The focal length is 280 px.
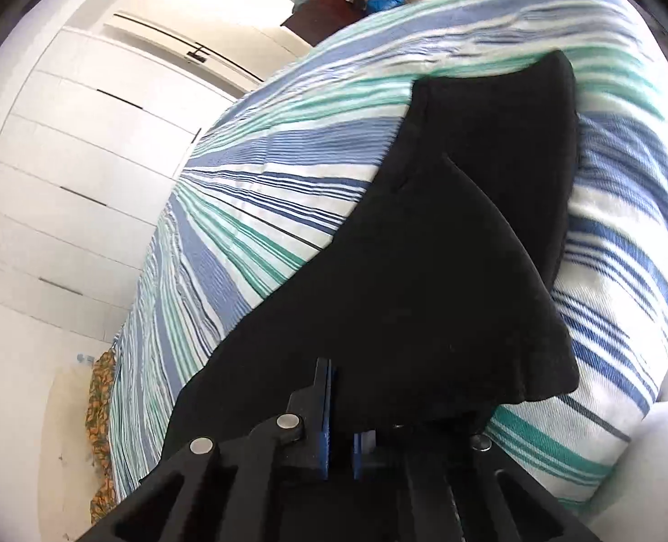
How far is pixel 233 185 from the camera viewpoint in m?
0.428

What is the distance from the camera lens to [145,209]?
5.784ft

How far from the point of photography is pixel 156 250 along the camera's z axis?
98.1 centimetres

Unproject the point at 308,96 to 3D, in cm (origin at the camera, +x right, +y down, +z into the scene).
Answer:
(-3.7, -25.1, 34.4)

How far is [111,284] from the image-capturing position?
5.777 feet

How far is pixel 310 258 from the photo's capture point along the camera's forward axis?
0.194m

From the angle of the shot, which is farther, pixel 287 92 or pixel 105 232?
pixel 105 232

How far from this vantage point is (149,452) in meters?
0.433

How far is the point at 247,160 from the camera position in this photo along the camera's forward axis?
426mm

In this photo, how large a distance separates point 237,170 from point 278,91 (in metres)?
0.209

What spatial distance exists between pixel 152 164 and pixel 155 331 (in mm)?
1748

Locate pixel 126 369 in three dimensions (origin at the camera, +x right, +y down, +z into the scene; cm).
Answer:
(-88.4, 39.4, 89.5)

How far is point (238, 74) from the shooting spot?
1.892m

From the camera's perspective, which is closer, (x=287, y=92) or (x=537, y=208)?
(x=537, y=208)

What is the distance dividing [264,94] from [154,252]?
83.8 cm

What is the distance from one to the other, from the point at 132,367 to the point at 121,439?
0.283 metres

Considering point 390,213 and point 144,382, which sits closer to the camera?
point 390,213

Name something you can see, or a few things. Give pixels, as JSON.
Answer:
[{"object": "pants", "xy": [444, 263]}]
